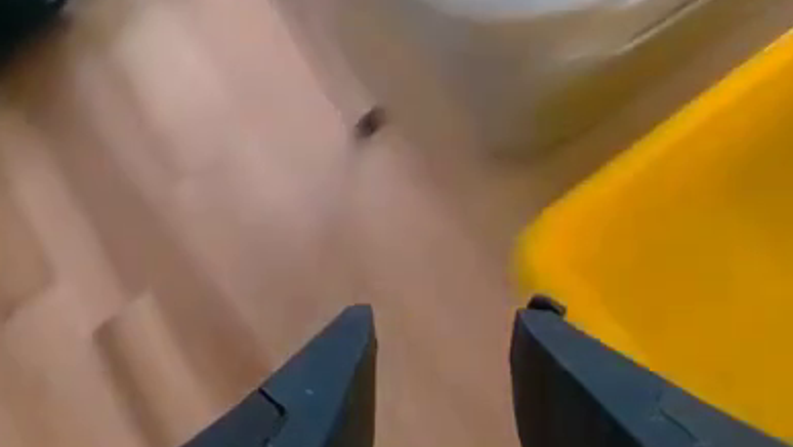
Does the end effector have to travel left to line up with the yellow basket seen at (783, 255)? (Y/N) N.
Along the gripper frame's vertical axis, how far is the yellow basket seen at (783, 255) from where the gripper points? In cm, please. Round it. 2 cm down.
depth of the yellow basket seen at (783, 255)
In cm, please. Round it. Approx. 19 cm.
